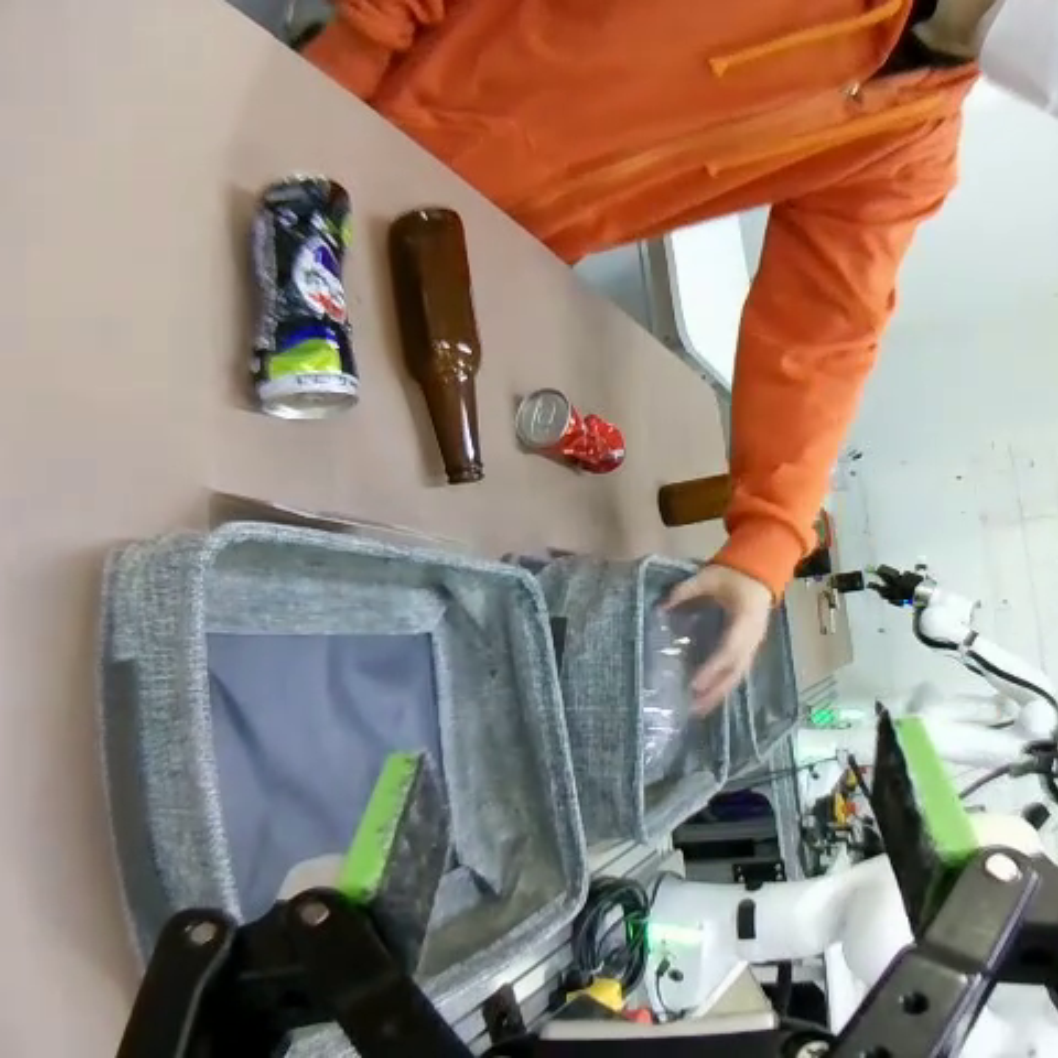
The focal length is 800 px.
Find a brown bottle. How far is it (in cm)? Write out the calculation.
Pixel: (428, 252)
Endpoints: (405, 351), (479, 340)
Size in pixels = √((479 − 405)² + (351 − 340)²) = 75 px
Physical size ≈ 5.2 cm
Distance = focal length × physical size / size in pixels = 800 × 5.2 / 75 = 55.5 cm
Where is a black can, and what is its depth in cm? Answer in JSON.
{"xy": [305, 369], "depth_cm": 38.8}
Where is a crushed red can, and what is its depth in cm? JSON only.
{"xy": [569, 435], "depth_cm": 67.4}
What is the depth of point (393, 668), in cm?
46.6
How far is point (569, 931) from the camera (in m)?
0.87
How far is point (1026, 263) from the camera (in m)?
2.99
